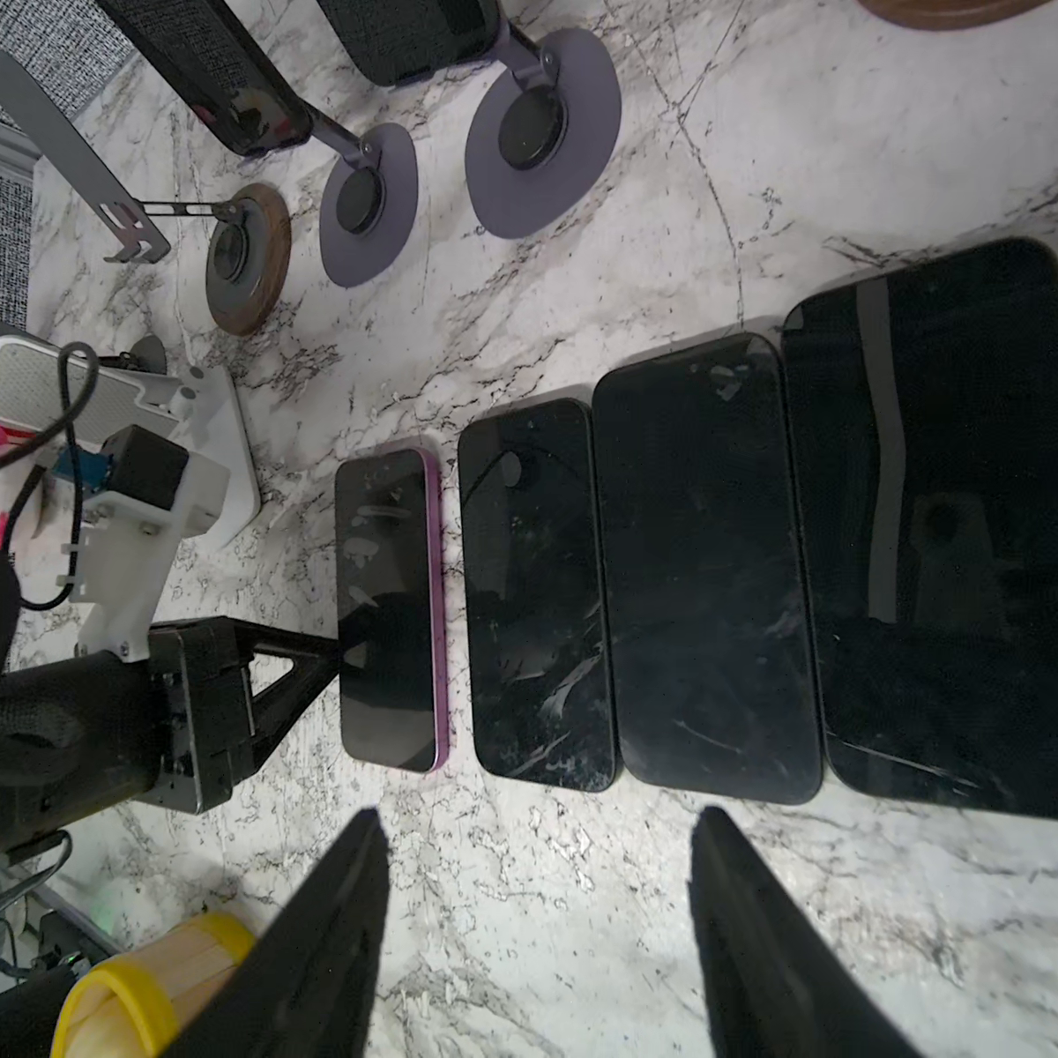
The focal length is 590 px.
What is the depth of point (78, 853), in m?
0.506
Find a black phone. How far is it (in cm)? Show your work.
Location: (713, 677)
Edges: (606, 586), (799, 565)
Size in pixels = √((799 − 606)² + (586 − 565)²) = 194 px
Real size ≈ 6.8 cm
Depth = focal length × real size / size in pixels = 590 × 6.8 / 194 = 20.7 cm
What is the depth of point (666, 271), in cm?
23.0
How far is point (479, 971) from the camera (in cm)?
26.2
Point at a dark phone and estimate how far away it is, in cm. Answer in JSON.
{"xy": [402, 38], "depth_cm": 22.0}
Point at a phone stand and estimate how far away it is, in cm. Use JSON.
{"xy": [549, 115], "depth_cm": 25.9}
